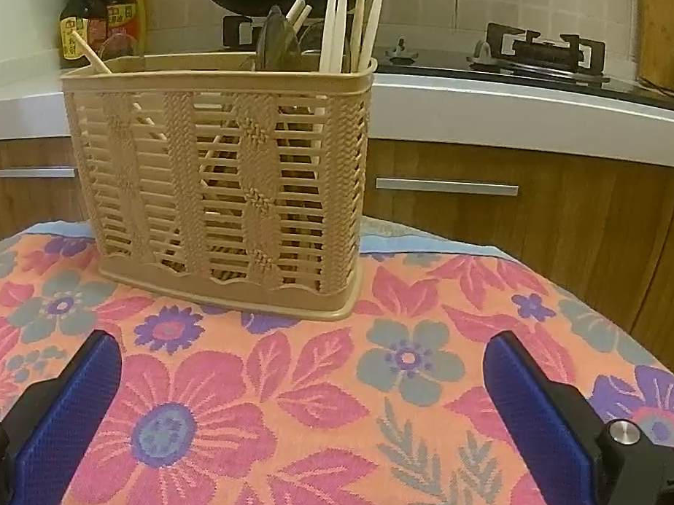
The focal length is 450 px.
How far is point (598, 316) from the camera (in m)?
0.25
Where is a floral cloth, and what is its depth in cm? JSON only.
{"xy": [293, 503], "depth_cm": 15.6}
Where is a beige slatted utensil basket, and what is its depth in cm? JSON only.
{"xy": [225, 178], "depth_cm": 23.5}
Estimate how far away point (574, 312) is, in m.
0.26
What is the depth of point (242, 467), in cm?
17.1
